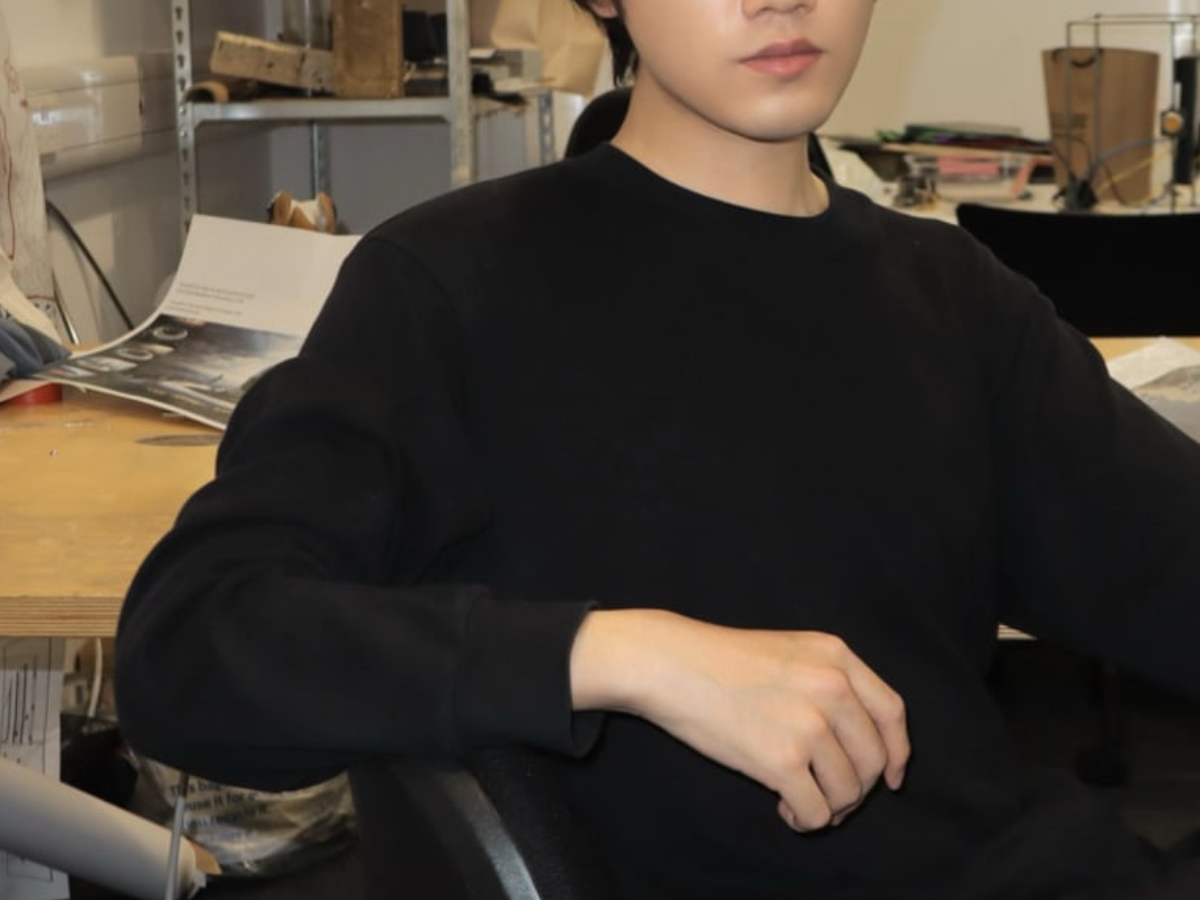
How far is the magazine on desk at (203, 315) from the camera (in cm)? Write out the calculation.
Edge pixels: (44, 376), (358, 237)
True size ≈ 31.1 cm
Size in the image = √((358 − 44)² + (376 − 237)²) = 343 px
Focal length ≈ 2270 px
Distance from the camera = focal length × true size / size in the image = 2270 × 31.1 / 343 = 205.8 cm
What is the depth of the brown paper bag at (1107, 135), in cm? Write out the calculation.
Edge pixels: (1090, 46), (1090, 206)
True size ≈ 27.1 cm
Size in the image = 206 − 46 = 160 px
Distance from the camera = focal length × true size / size in the image = 2270 × 27.1 / 160 = 384.5 cm
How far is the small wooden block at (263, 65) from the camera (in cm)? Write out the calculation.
Edge pixels: (210, 52), (332, 73)
True size ≈ 19.9 cm
Size in the image = √((332 − 210)² + (73 − 52)²) = 124 px
Distance from the camera = focal length × true size / size in the image = 2270 × 19.9 / 124 = 364.3 cm
